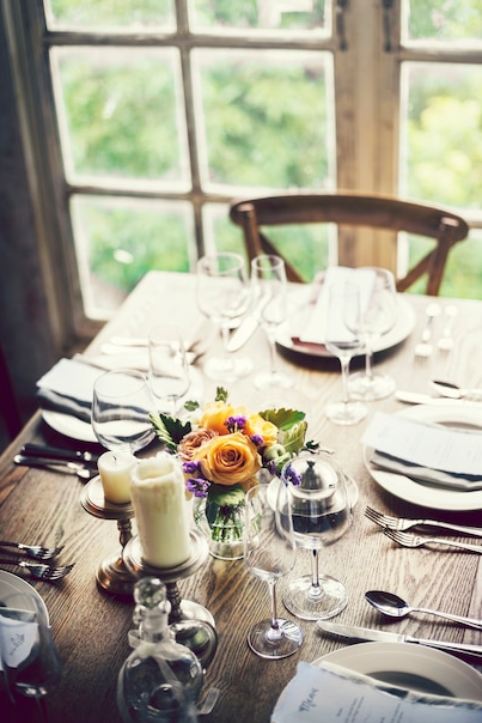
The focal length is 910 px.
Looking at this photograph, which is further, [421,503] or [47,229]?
[47,229]

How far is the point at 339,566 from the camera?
1.25m

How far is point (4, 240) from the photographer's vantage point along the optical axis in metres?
2.81

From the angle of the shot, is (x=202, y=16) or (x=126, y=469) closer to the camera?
(x=126, y=469)

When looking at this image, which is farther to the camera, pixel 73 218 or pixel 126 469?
pixel 73 218

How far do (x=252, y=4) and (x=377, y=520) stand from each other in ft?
5.30

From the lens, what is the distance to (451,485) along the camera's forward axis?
54.3 inches

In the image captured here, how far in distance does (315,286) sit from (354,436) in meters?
0.50

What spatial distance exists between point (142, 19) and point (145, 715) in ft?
6.79

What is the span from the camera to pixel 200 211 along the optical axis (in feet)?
8.97

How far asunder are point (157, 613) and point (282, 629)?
0.28m

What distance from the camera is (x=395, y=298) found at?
162 centimetres

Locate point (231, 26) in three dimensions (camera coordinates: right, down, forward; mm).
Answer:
(-26, -901, 2467)

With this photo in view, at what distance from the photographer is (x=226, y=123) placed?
2.61 metres

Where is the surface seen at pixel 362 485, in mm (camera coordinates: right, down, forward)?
(188, 190, 1404)

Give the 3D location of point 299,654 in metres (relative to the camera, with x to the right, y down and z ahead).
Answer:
(0.07, 0.36, 1.12)

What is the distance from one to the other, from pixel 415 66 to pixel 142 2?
2.51ft

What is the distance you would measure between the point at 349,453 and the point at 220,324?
410 mm

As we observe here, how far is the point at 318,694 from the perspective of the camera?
1032 millimetres

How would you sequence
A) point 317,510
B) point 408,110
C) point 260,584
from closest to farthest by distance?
point 317,510 → point 260,584 → point 408,110

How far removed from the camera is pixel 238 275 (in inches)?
66.9

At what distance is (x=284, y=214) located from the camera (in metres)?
2.20

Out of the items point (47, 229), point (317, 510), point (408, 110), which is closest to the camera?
point (317, 510)
